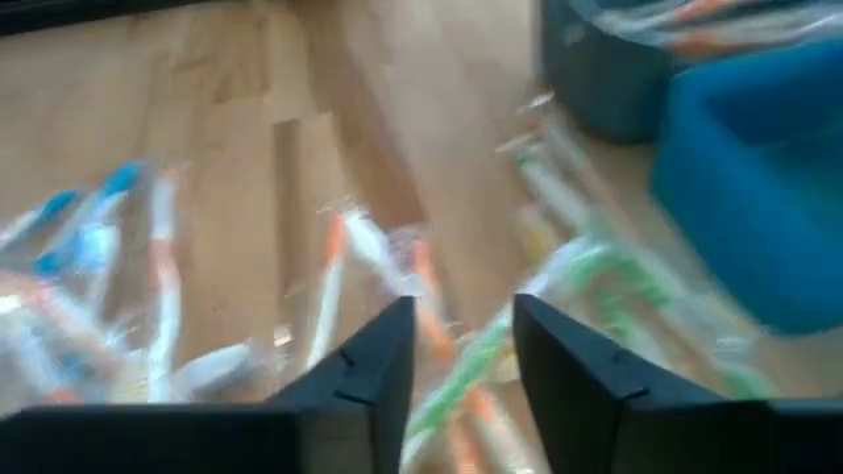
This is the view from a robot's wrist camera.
From the wrist camera, does the toothbrush near (42, 215) show up left or right of the gripper? In the photo, the toothbrush near (42, 215) is found to the left of the gripper.
How much approach distance remains between the fingertips and the toothbrush near (42, 215) in metres? The approach-axis offset between the TCP and the toothbrush near (42, 215) is 0.146m.
